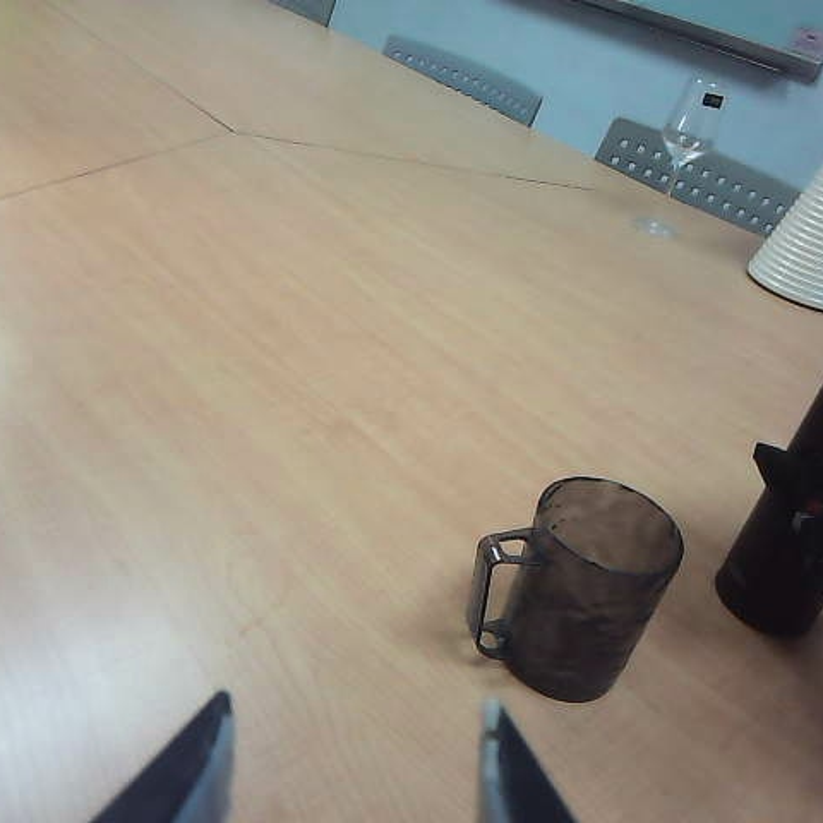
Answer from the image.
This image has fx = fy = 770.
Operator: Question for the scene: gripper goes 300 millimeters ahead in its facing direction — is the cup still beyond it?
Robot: no
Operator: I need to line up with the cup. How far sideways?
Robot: right 99 millimeters
